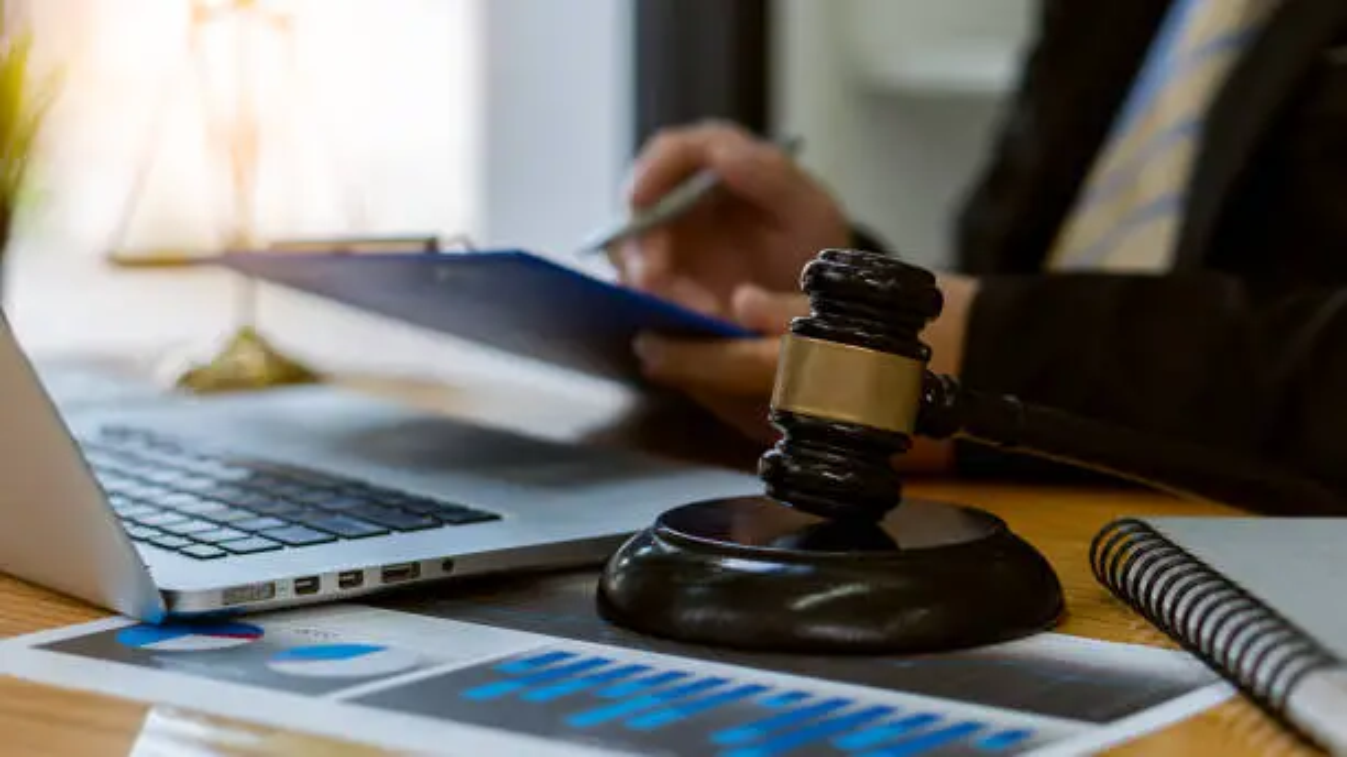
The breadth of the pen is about 1.0 cm.
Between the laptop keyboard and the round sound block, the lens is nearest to the round sound block.
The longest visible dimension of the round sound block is 11.3 cm.
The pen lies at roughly 120.3 cm from the camera.
